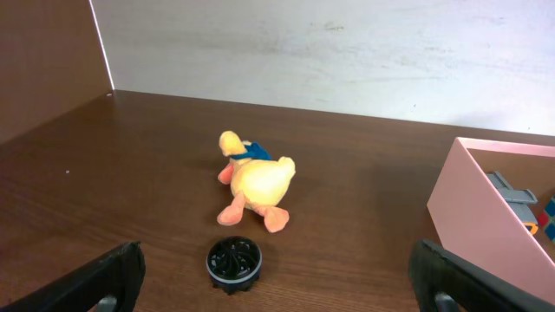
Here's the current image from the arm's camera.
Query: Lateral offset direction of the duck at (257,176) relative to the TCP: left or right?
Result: Left for the duck at (257,176).
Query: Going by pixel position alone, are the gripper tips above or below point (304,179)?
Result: In the photo, the gripper tips are below point (304,179).
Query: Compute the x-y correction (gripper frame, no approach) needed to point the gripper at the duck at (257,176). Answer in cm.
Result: Move the gripper 2 cm left and 9 cm down.
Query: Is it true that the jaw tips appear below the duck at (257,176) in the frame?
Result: Yes.
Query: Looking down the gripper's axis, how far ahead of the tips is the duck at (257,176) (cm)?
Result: 21 cm in the pointing direction.
